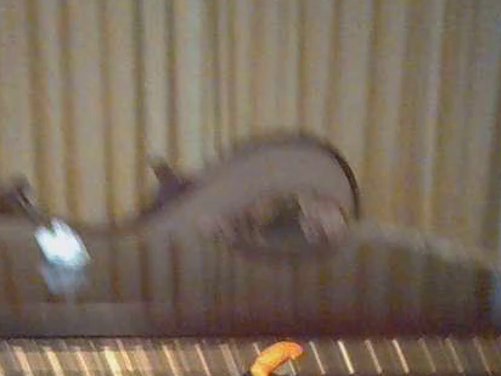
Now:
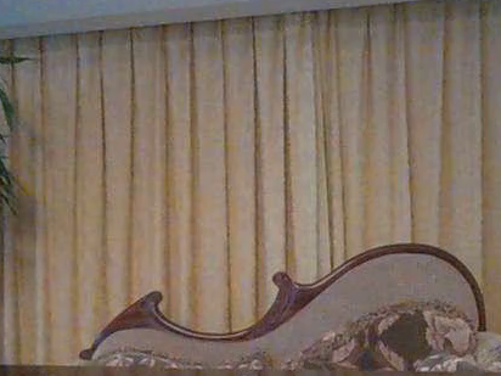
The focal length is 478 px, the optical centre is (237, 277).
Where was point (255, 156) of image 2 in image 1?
[134, 26]
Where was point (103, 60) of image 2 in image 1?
out of view
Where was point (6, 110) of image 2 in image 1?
out of view
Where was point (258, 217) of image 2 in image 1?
[138, 97]
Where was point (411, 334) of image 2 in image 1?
[286, 218]
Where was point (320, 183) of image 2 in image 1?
[205, 61]
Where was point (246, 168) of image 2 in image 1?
[123, 39]
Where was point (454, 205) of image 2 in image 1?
[340, 93]
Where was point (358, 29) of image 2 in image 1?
out of view
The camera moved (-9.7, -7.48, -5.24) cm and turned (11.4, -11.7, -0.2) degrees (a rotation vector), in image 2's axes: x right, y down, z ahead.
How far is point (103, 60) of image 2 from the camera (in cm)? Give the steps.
In image 1: out of view, so can't triangulate
Estimated depth ~ 266.9 cm
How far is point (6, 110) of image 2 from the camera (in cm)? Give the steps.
In image 1: out of view, so can't triangulate
Estimated depth ~ 233.6 cm
